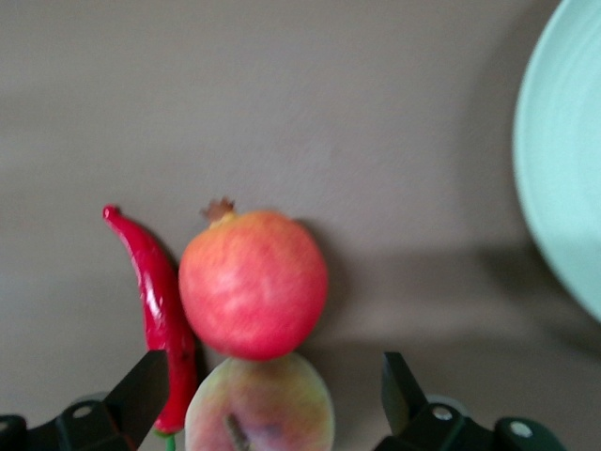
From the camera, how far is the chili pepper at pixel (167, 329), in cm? 24.0 centimeters
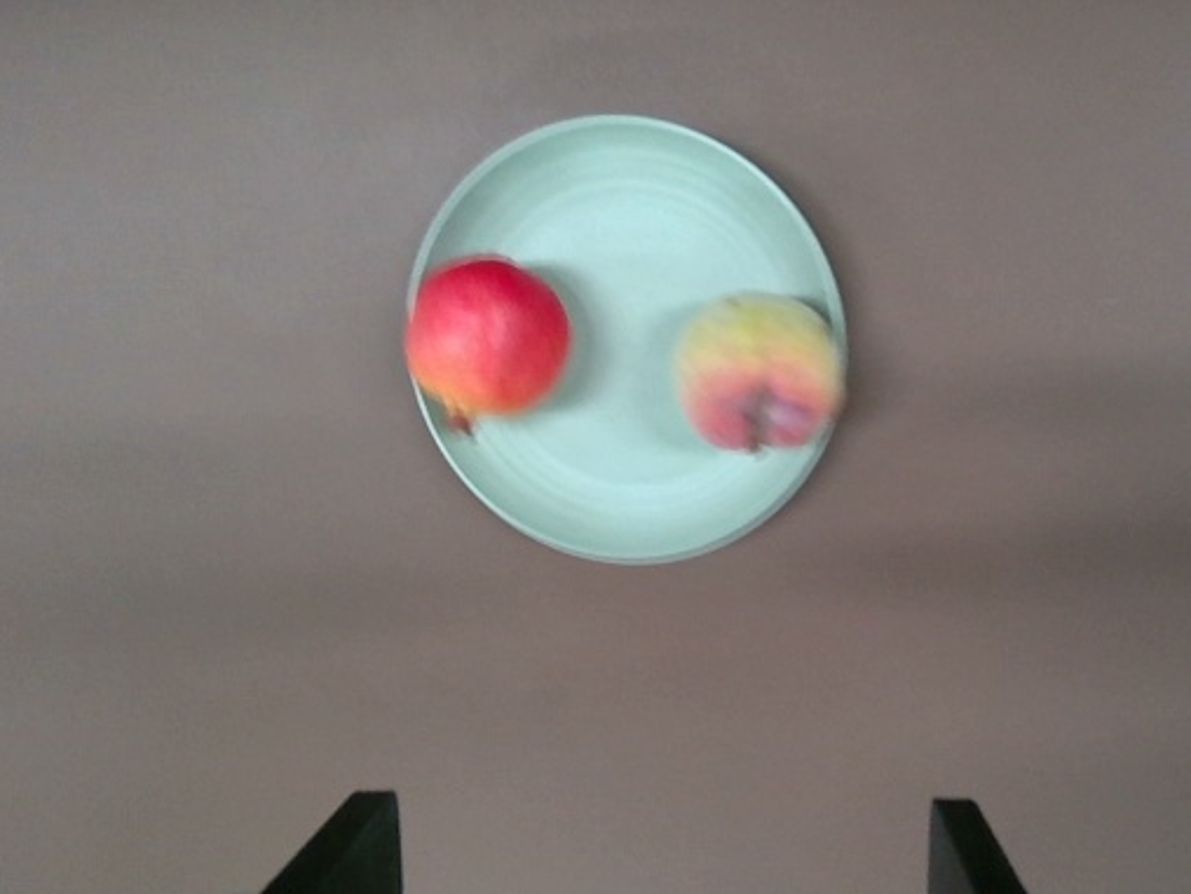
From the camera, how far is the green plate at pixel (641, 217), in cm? 46.6 centimeters
